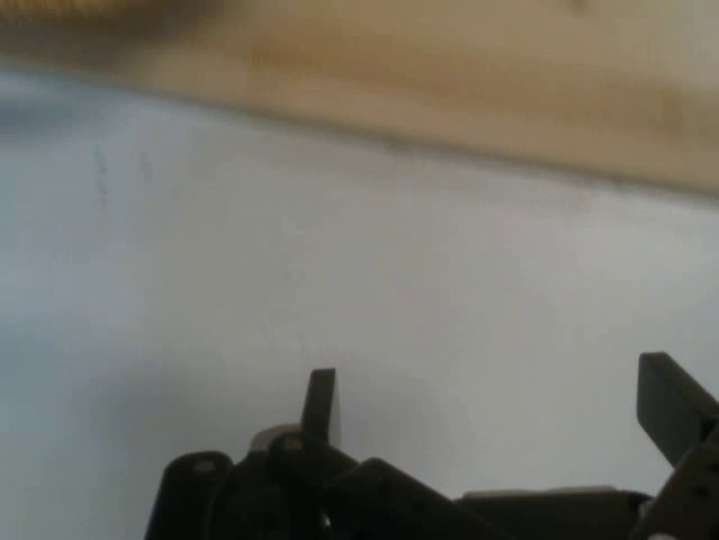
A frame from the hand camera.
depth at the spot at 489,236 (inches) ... 13.0
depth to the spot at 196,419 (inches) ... 12.8
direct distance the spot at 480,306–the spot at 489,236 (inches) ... 1.3
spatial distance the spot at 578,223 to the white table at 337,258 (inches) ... 4.7
